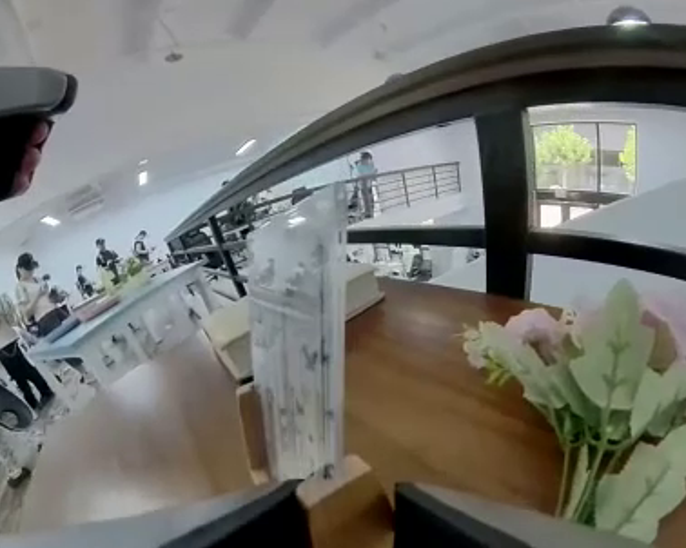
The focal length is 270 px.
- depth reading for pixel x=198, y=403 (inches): 10.0
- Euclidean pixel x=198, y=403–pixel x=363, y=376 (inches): 7.2
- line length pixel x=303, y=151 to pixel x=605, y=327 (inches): 22.8
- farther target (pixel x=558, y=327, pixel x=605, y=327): pixel x=558, y=327
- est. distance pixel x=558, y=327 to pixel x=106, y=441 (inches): 18.2
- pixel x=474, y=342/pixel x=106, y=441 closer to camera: pixel x=474, y=342
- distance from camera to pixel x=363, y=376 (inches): 8.8
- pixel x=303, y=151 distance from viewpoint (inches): 22.4
